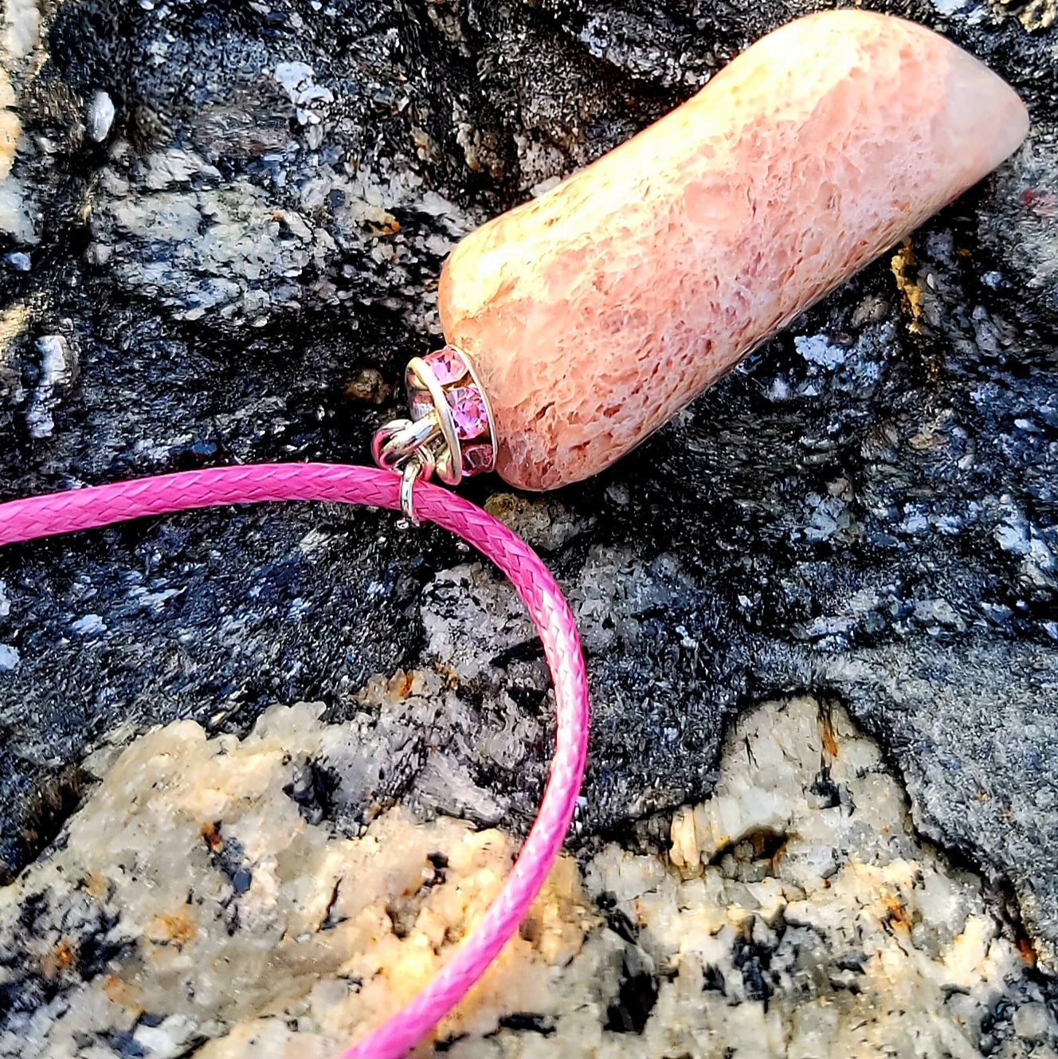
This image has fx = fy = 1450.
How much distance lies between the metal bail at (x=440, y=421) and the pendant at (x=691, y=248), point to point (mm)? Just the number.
16
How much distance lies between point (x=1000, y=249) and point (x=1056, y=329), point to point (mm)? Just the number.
6
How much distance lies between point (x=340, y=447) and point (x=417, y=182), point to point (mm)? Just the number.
17
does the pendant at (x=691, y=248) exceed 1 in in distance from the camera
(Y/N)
Y.
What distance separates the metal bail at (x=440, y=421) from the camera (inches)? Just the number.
3.1
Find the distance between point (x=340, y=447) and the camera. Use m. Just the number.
0.088
